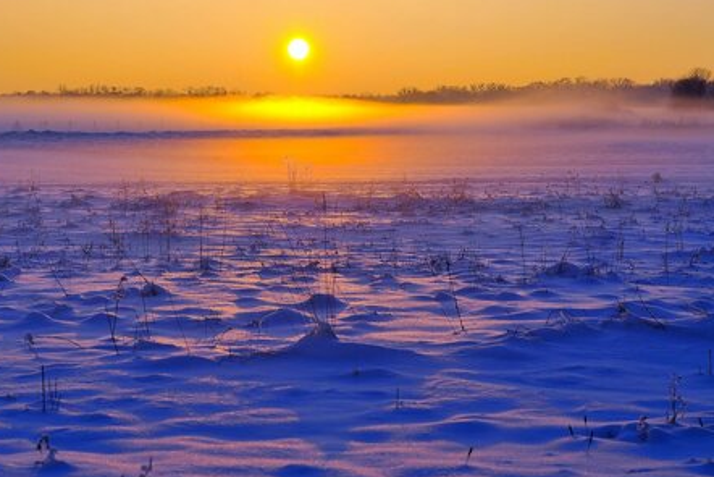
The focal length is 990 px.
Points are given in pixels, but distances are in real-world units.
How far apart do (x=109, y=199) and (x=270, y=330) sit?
1483cm

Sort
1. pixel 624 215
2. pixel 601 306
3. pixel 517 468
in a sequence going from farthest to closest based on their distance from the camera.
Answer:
pixel 624 215 > pixel 601 306 > pixel 517 468

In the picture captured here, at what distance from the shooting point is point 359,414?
577cm

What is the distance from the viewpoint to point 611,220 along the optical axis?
1699 centimetres

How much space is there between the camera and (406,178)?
3020cm

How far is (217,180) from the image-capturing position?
1176 inches

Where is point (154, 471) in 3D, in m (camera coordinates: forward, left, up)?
(4.77, 0.98, -1.13)

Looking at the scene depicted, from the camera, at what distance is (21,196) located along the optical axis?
23.1 meters

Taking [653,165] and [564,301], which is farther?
[653,165]

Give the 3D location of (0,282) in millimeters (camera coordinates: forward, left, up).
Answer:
(10195, 3730, -459)

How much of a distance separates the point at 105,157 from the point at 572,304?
128 ft

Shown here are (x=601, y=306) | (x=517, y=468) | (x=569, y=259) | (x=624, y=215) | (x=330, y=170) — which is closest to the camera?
(x=517, y=468)

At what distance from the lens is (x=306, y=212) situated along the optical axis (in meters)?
18.5

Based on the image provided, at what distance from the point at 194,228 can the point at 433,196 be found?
769 cm

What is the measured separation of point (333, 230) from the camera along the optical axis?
15.5 metres

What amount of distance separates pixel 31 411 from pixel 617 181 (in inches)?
953

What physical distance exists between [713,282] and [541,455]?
6.01 metres

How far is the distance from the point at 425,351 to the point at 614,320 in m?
1.84

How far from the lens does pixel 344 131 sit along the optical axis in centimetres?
7427

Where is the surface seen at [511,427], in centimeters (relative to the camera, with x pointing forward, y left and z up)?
(554, -85, -104)

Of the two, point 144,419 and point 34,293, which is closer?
point 144,419

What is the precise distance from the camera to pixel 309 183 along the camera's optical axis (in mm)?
27199

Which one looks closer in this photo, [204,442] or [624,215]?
[204,442]
